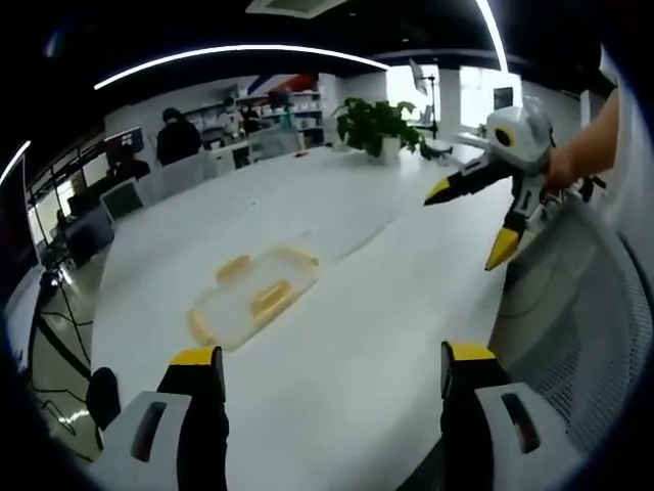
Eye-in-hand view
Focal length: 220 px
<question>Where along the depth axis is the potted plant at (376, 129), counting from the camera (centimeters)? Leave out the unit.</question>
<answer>72</answer>
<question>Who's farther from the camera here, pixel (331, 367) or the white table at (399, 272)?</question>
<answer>white table at (399, 272)</answer>
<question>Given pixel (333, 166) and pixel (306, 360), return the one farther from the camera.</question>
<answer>pixel (333, 166)</answer>
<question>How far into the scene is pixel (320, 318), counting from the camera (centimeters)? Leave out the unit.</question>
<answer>24</answer>
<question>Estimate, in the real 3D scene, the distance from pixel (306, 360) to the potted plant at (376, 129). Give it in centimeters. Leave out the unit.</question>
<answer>79</answer>
